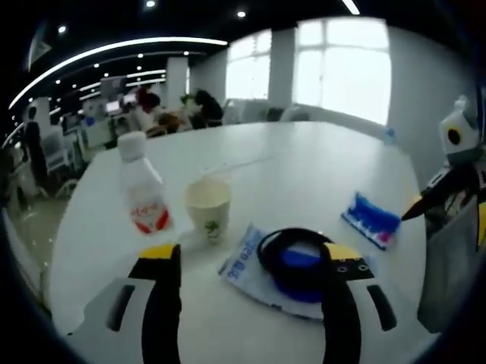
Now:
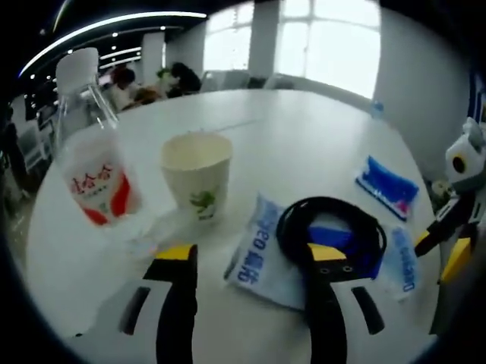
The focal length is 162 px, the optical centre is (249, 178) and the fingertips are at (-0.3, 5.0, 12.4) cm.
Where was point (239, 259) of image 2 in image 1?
[229, 264]
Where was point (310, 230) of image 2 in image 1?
[284, 253]
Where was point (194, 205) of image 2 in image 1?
[206, 228]
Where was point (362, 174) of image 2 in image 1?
[348, 210]
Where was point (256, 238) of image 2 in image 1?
[242, 253]
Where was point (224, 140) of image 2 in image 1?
[227, 187]
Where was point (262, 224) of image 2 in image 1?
[248, 244]
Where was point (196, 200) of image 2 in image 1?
[208, 225]
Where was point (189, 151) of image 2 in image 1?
[204, 194]
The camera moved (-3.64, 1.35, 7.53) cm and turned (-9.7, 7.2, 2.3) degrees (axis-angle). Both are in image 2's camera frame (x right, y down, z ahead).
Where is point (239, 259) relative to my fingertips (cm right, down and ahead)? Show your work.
In image 1: (229, 264)
Lens distortion: large, but it mostly cancels out here
With the camera's turn undone = (229, 264) rotated by (9.7, -7.2, -2.3) degrees = (213, 234)
Parallax in x = 213 - 239 = -26 px
Pixels from centre = 213 - 249 = -36 px
Depth = (focal length · move right - pixels from centre · move ahead) / parallax = (162 · (-3.64) - (-36) · 7.53) / (-26) = (-589.68 - (-271.08)) / (-26) = -318.6 / (-26) = 12.3 cm
Right of the camera ≈ -0.8 cm
Down from the camera ≈ 6.8 cm
From the fingertips = (right, down, depth) - fingertips = (-0.8, 6.8, 12.3) - (-0.3, 5.0, 12.4) = (-0.5, 1.8, -0.1) cm
Between the fingers? maybe
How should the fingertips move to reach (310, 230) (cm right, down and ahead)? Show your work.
In image 1: (284, 253)
Lens distortion: small
With the camera's turn undone = (284, 253) rotated by (9.7, -7.2, -2.3) degrees = (264, 220)
Parallax in x = 264 - 310 = -46 px
Pixels from centre = 264 - 249 = 15 px
Depth = (focal length · move right - pixels from centre · move ahead) / parallax = (162 · (-3.64) - 15 · 7.53) / (-46) = (-589.68 - 112.95) / (-46) = -702.63 / (-46) = 15.3 cm
Right of the camera ≈ 6.4 cm
Down from the camera ≈ 5.5 cm
From the fingertips = (right, down, depth) - fingertips = (6.4, 5.5, 15.3) - (-0.3, 5.0, 12.4) = (6.7, 0.5, 2.9) cm
Between the fingers? no
